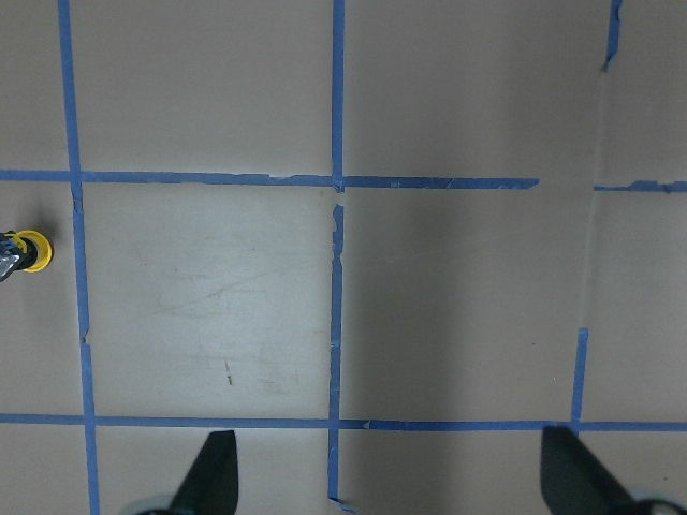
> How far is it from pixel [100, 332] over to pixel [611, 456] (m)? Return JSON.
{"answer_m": 0.520}
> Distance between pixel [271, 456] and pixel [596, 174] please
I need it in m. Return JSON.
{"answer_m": 0.409}
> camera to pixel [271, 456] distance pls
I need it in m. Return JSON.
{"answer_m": 0.501}
